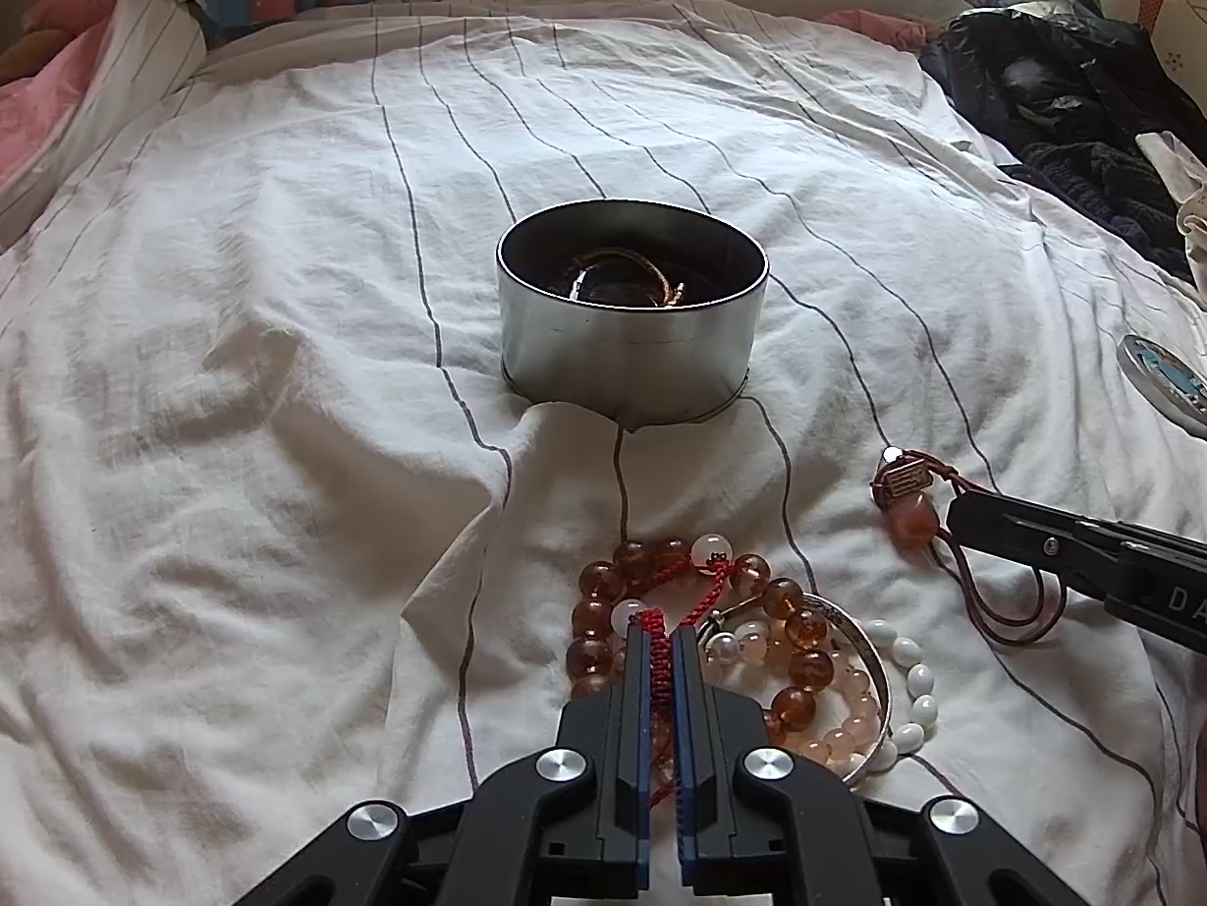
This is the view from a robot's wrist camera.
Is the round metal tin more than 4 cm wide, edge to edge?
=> yep
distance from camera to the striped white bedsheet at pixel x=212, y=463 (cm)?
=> 15.1
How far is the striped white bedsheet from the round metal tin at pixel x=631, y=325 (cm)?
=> 13.8
